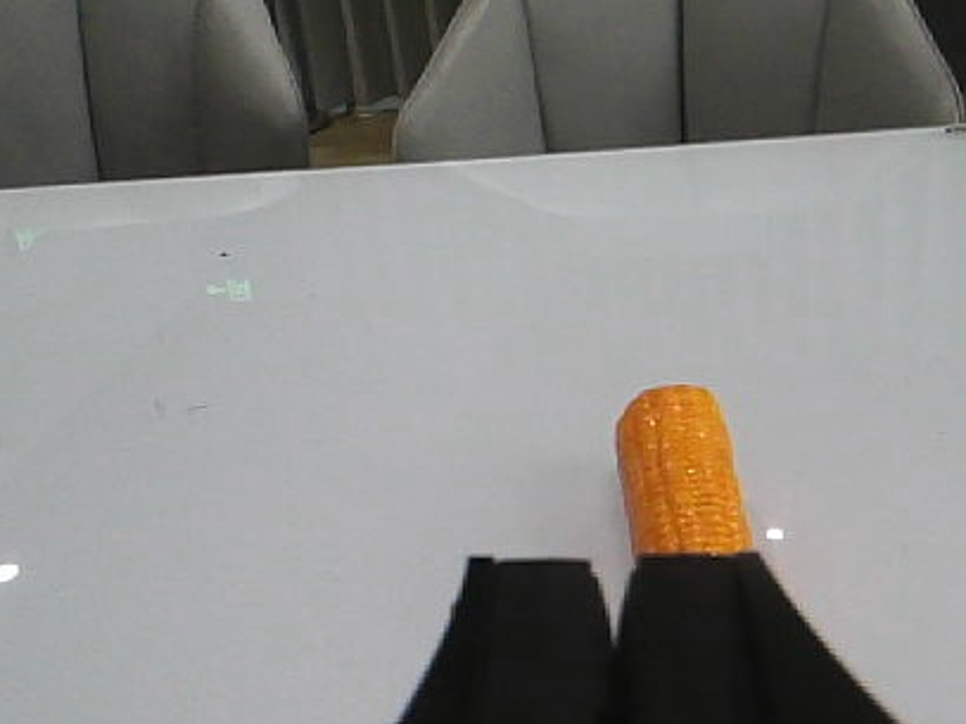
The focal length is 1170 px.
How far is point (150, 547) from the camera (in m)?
0.466
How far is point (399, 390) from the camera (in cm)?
57.4
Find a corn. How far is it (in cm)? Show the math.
Pixel: (677, 468)
Opposite edges: (623, 483), (733, 463)
Span in the image = √((733 − 623)² + (483 − 463)²) = 112 px
Actual span ≈ 4.0 cm
Depth = focal length × actual span / span in the image = 1170 × 4.0 / 112 = 41.8 cm
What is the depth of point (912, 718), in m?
0.351
